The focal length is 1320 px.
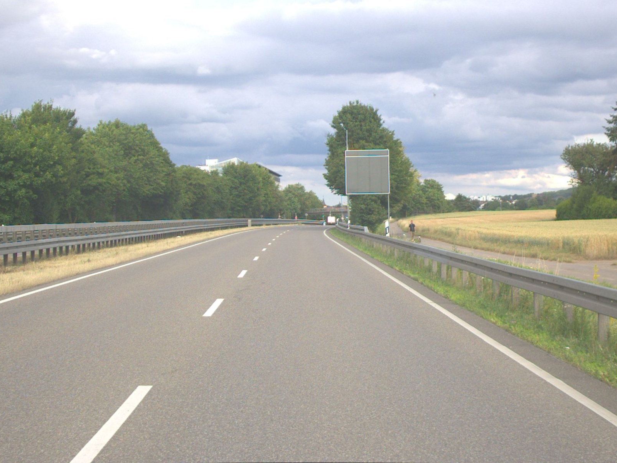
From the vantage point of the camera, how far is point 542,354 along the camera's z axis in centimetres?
1453

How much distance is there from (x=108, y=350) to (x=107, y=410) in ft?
14.7

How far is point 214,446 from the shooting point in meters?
8.68

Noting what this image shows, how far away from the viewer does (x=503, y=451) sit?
853cm

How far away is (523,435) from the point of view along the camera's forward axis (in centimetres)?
918

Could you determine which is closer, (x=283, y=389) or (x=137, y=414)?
(x=137, y=414)

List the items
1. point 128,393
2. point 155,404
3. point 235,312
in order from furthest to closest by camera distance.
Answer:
point 235,312
point 128,393
point 155,404

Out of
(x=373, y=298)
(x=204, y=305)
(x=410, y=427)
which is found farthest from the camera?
(x=373, y=298)

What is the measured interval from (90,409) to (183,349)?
15.2 ft

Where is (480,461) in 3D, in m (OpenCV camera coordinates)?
(1.09, 1.45, 8.37)

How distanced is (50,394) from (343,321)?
815cm

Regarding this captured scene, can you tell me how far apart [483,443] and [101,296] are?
52.6ft

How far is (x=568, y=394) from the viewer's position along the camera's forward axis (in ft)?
36.8

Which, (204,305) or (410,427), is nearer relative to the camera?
(410,427)

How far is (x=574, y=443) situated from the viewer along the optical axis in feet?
28.9

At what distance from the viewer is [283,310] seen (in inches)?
829

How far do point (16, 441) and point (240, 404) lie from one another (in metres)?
2.29

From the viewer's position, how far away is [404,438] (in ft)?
29.6

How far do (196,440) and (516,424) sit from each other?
2402 mm

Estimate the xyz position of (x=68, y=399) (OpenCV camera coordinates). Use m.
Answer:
(-1.97, 1.37, 10.83)

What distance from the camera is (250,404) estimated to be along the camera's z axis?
1068 cm

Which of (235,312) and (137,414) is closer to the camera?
(137,414)

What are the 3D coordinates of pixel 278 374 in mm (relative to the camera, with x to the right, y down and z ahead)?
(-290, 1364, 12686)
